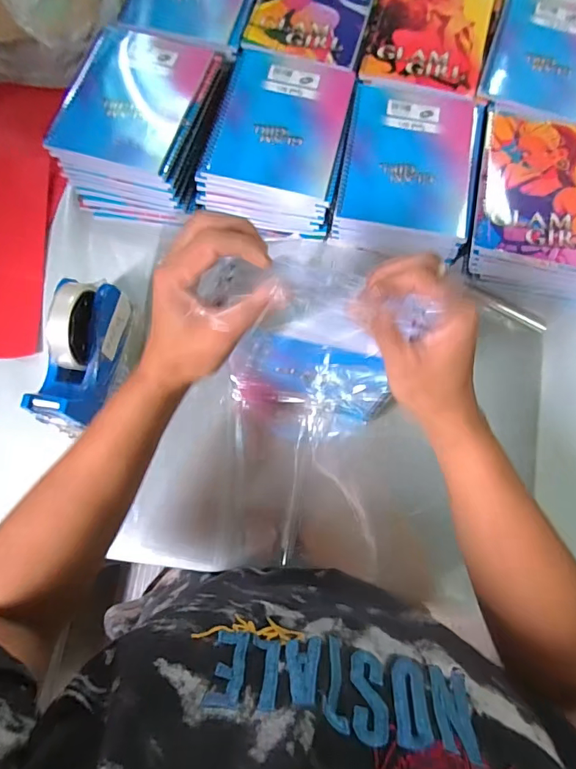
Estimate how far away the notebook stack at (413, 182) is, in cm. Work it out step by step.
Opposite edges: (421, 87), (391, 254)
True size ≈ 21.2 cm
Size in the image = √((421 − 391)² + (254 − 87)²) = 170 px
Focal length ≈ 440 px
Depth = focal length × true size / size in the image = 440 × 21.2 / 170 = 54.9 cm
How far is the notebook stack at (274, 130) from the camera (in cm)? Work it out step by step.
Opposite edges: (298, 57), (259, 229)
True size ≈ 22.5 cm
Size in the image = √((298 − 259)² + (229 − 57)²) = 176 px
Depth = focal length × true size / size in the image = 440 × 22.5 / 176 = 56.2 cm
